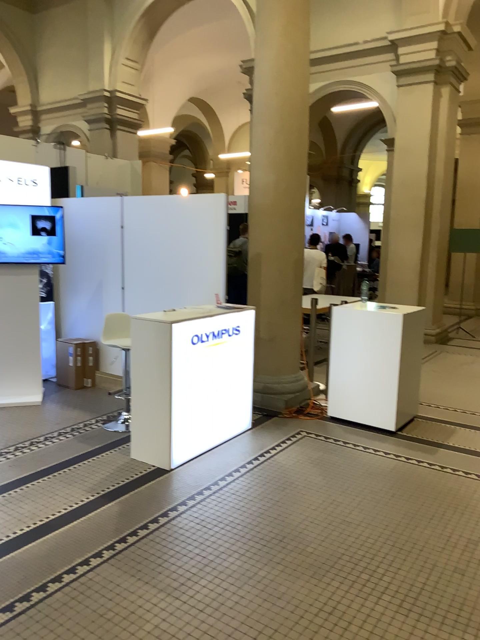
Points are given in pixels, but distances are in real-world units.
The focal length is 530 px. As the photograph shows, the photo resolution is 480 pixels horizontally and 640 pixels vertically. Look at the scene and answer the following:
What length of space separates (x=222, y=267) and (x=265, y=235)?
20.1 inches

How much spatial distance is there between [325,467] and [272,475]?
39 centimetres

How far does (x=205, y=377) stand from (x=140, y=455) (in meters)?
0.70

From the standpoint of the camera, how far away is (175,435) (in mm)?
3576

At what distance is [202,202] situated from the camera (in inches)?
183

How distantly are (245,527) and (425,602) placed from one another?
96 centimetres

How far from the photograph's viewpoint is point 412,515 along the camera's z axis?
3.04 metres

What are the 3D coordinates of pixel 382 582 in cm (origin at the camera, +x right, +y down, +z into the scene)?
(65, 121, 244)

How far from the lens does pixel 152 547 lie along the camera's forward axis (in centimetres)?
267

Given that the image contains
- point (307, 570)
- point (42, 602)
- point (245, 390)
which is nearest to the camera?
point (42, 602)

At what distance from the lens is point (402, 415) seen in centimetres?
444

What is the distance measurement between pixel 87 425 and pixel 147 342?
1.31 m

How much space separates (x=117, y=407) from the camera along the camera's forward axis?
15.8 ft

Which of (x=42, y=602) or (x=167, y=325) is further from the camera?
(x=167, y=325)

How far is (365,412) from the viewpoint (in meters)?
4.46

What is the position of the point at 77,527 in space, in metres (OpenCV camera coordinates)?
(-0.87, 1.11, 2.82)

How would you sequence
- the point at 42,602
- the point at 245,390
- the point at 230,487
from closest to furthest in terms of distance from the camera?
1. the point at 42,602
2. the point at 230,487
3. the point at 245,390

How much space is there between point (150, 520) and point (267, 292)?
2545 millimetres

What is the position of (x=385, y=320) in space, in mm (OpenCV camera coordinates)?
(1159, 15, 4293)

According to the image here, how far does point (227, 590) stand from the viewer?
236 cm

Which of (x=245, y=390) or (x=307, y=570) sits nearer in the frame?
(x=307, y=570)

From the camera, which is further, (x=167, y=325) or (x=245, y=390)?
(x=245, y=390)

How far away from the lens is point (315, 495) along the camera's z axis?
129 inches
